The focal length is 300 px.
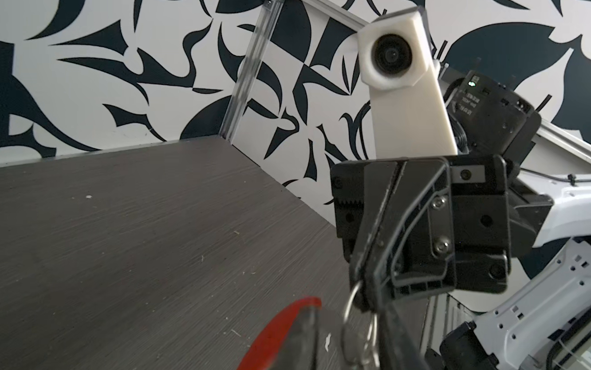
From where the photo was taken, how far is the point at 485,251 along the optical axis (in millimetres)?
150

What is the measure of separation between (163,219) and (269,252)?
201mm

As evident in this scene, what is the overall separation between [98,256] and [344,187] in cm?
44.6

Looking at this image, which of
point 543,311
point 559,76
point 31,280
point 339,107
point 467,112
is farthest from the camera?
point 339,107

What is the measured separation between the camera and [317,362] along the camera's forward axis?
76 millimetres

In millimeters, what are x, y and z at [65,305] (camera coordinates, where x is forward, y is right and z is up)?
(430, -270, -132)

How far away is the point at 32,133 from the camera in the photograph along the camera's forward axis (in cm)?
59.6

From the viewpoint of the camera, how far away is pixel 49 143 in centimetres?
62.7

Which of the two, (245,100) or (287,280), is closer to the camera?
(287,280)

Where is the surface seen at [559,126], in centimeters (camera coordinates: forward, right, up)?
(52.9, 55.1, 11.1)

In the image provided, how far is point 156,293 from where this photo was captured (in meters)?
0.48

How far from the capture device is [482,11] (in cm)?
55.6

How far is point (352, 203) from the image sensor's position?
0.626ft

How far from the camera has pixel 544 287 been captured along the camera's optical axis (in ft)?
1.20

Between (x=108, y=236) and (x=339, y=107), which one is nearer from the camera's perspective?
(x=108, y=236)

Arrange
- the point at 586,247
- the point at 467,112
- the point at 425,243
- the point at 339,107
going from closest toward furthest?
1. the point at 425,243
2. the point at 467,112
3. the point at 586,247
4. the point at 339,107

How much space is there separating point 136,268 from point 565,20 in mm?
871

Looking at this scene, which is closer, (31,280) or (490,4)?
(31,280)

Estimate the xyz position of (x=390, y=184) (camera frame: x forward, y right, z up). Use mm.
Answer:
(140, 47, 0)

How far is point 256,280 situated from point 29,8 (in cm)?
51.9

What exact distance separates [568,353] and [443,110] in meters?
0.78

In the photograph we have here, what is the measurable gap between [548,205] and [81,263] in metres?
0.57

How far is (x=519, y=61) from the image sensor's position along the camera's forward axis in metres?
0.54
